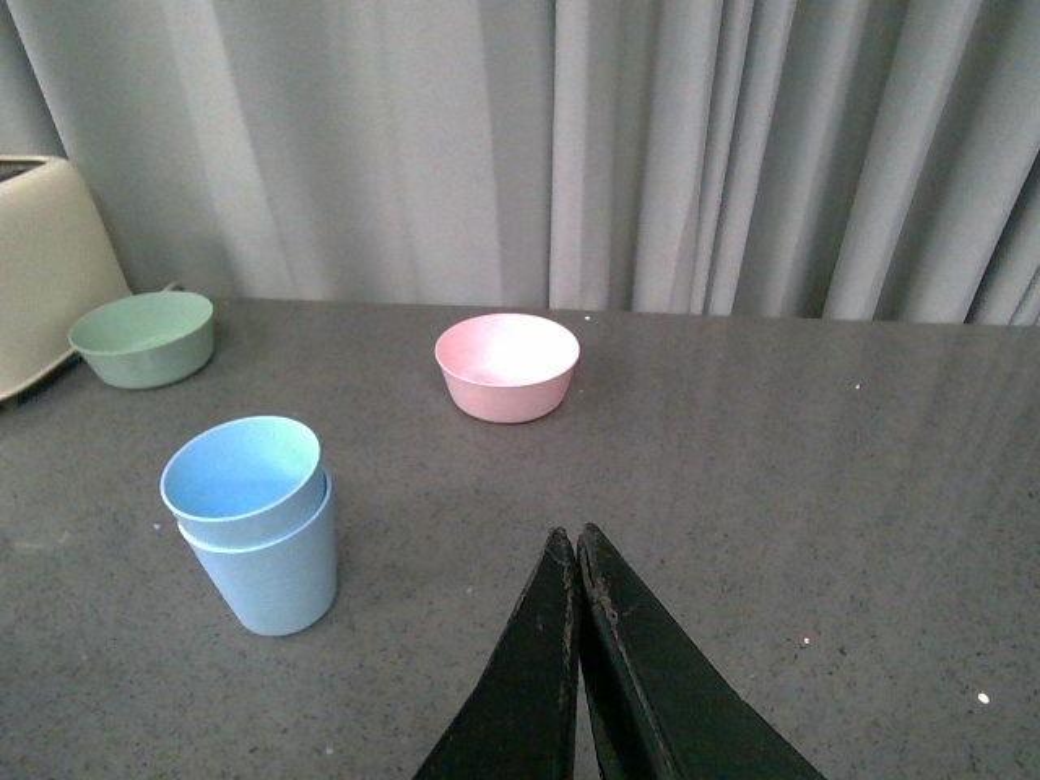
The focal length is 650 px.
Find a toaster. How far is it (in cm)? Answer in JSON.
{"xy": [59, 268], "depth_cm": 60.0}
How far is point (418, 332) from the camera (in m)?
0.67
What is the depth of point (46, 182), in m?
0.58
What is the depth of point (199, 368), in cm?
60.9
